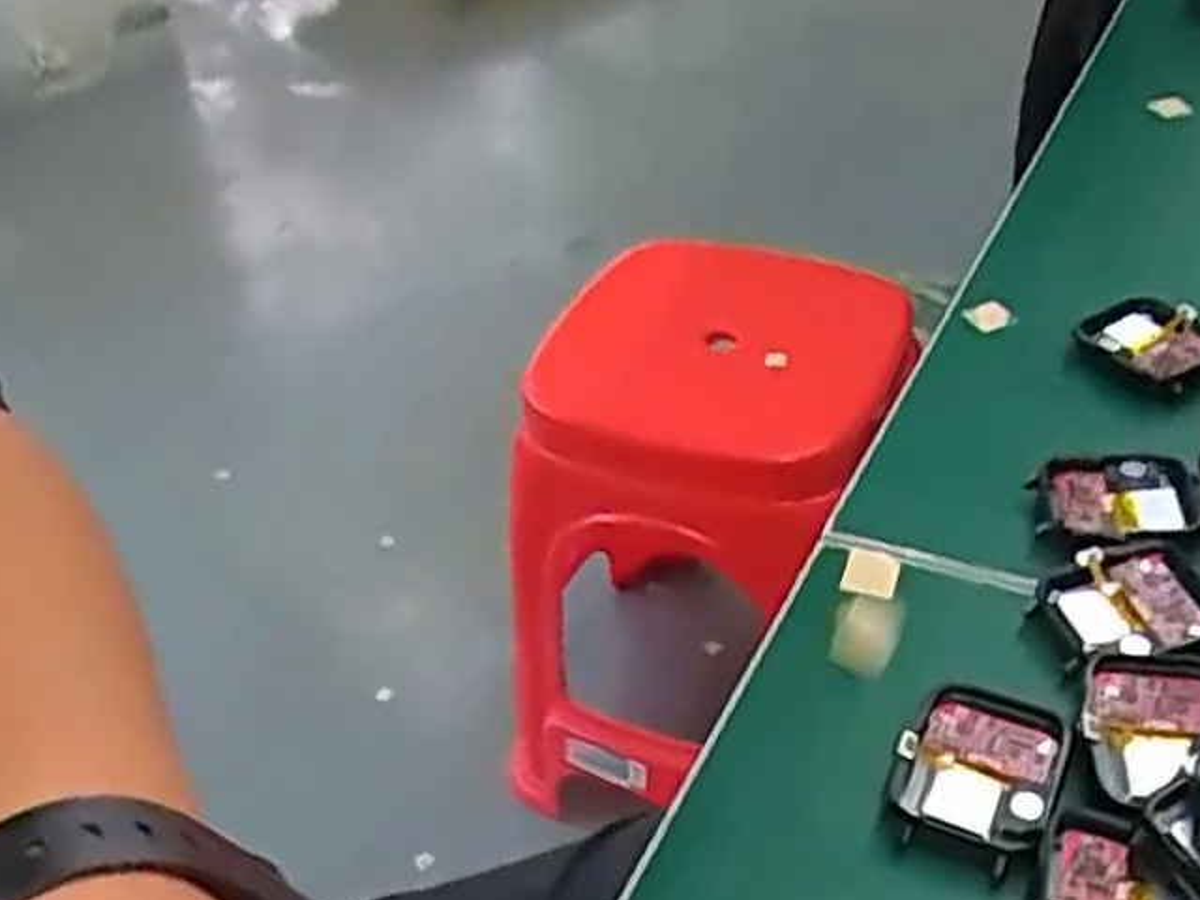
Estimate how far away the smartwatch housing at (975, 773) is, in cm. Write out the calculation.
Edges: (1049, 712), (994, 886)
Real span: about 4.3 cm
Span in the image = sqrt((1049 - 994)^2 + (886 - 712)^2) = 182 px
Focal length: about 1340 px
Depth = focal length * real span / span in the image = 1340 * 4.3 / 182 = 31.7 cm
